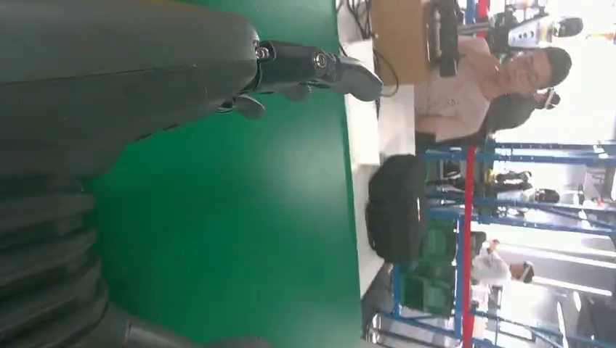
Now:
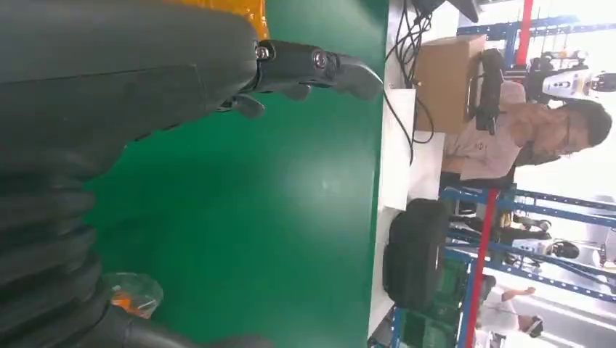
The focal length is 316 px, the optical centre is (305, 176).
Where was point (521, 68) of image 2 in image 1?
[483, 21]
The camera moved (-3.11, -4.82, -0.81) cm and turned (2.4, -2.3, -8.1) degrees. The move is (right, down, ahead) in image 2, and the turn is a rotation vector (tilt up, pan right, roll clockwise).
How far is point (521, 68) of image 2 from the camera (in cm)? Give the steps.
In image 1: (483, 21)
Lens distortion: small
Corrected for the turn = (483, 21) rotated by (-2.4, 2.3, 8.1) degrees = (516, 61)
Disparity in y = 61 - 68 = -7 px, too small to triangulate
Estimated depth ≈ 188.5 cm
